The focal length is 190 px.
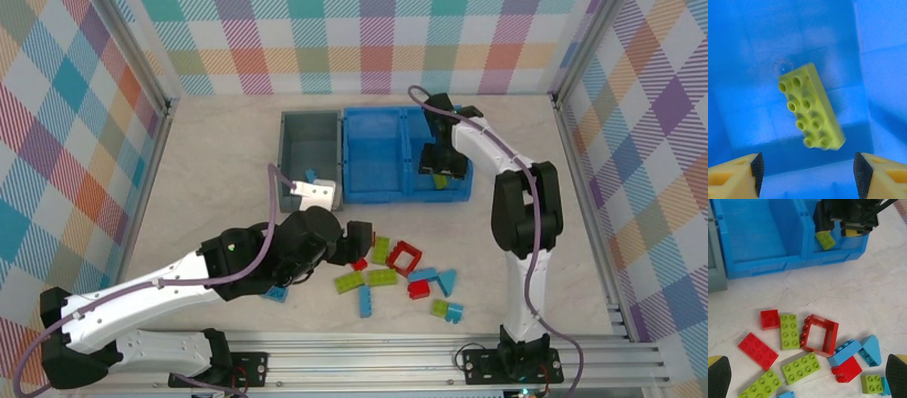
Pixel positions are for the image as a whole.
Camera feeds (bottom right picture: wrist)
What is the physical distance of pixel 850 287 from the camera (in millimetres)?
462

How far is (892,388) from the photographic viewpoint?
90mm

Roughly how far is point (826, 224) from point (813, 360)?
247 millimetres

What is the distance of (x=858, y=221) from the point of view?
1.126 feet

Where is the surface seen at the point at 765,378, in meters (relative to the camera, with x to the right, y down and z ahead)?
(-0.067, 0.127, 0.309)

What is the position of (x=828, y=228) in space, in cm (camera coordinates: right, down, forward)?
(4.0, -13.2, 36.0)

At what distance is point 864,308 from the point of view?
1.473 feet

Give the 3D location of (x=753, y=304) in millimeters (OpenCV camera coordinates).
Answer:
(-103, 11, 372)

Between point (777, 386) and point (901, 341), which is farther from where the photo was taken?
point (901, 341)

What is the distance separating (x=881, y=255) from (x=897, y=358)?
0.51 meters

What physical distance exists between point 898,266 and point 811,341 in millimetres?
355

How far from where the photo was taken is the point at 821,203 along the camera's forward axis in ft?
1.19

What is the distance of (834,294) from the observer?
43.9 centimetres

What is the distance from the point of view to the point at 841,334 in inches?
15.89

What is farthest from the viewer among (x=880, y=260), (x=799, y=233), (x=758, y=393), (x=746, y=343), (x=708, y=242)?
(x=880, y=260)

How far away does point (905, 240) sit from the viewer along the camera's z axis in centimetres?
61.1

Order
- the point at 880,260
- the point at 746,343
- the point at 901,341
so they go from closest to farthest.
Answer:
the point at 746,343 → the point at 901,341 → the point at 880,260

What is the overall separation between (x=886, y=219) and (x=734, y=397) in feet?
2.11

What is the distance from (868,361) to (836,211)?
29.3 cm

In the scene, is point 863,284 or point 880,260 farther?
point 880,260

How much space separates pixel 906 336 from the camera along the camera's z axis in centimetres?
45.4

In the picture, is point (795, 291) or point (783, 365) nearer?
point (783, 365)

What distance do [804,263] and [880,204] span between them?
172 mm
